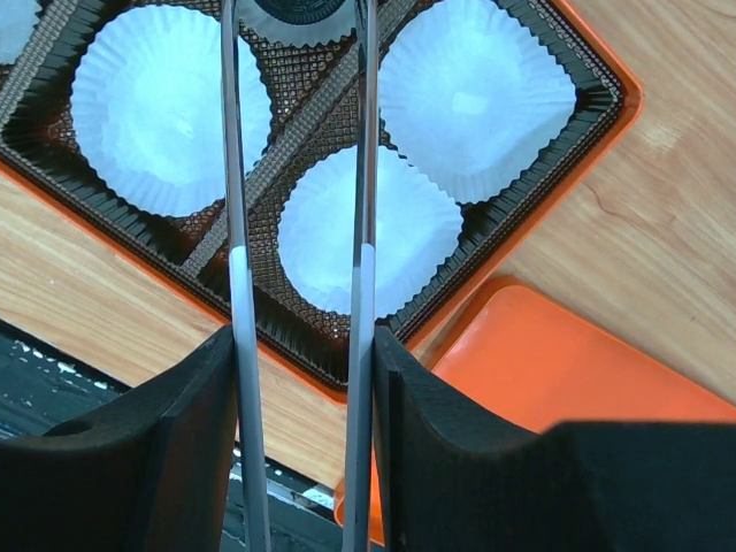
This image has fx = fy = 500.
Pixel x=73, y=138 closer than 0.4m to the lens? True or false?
true
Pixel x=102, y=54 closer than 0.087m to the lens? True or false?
false
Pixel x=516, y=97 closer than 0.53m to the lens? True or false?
true
